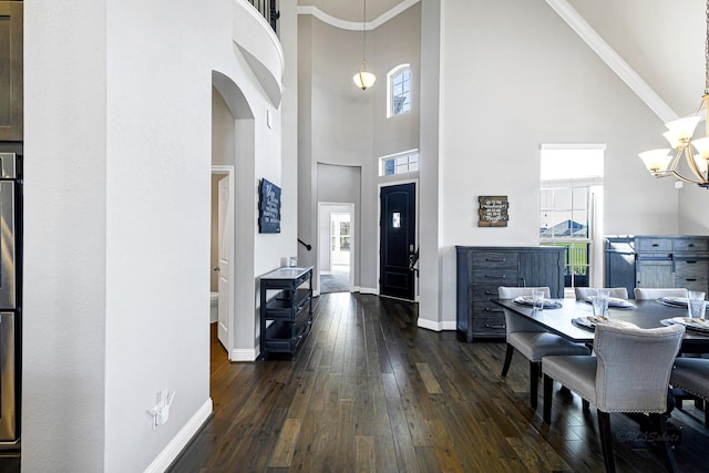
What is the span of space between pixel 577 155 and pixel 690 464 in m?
4.05

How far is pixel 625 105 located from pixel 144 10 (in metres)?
5.87

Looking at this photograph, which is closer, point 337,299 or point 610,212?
point 610,212

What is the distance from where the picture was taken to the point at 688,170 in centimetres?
448

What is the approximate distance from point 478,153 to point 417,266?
2.35 meters

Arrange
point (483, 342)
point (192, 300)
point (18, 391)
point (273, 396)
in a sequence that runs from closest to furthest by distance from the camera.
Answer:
point (18, 391)
point (192, 300)
point (273, 396)
point (483, 342)

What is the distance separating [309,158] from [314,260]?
85.0 inches

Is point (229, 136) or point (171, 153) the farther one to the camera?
point (229, 136)

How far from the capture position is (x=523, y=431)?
7.21ft

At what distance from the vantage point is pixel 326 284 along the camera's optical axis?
8344 mm

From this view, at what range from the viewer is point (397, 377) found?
3.01 meters

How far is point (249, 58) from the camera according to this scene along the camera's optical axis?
3.05 metres

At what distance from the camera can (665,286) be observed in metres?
4.14

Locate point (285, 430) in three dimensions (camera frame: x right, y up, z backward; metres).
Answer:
(-0.48, -1.35, -2.20)

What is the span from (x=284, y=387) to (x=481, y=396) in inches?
67.5

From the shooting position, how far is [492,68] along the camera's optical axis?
14.9 feet

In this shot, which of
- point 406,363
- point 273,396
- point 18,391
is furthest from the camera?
point 406,363

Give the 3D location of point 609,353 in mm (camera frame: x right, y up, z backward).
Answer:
(1426, -656, -1755)

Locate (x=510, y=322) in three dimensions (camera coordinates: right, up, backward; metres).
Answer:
(1.44, -0.80, -2.91)

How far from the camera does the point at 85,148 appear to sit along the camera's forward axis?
134 cm

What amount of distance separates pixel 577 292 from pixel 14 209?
4.12 m

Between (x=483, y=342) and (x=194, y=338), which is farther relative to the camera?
(x=483, y=342)

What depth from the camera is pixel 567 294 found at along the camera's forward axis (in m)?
4.81
